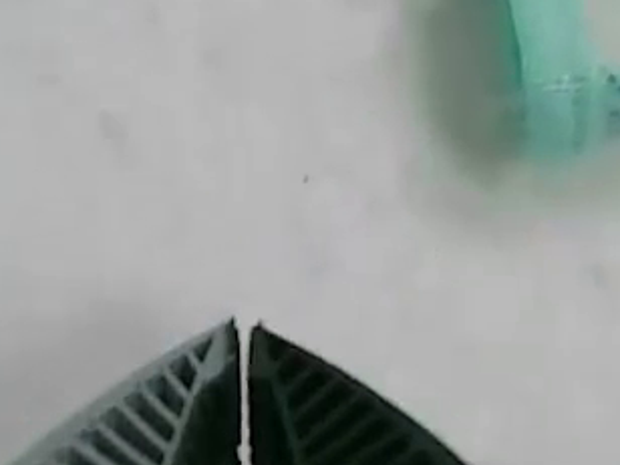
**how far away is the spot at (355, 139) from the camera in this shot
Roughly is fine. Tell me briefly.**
7 inches.

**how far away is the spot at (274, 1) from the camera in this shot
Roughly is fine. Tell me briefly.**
7 inches.

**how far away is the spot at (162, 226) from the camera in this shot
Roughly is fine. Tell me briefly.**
7 inches.

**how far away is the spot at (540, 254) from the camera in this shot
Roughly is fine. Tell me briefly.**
6 inches.

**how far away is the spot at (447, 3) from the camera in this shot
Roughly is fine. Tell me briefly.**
7 inches.

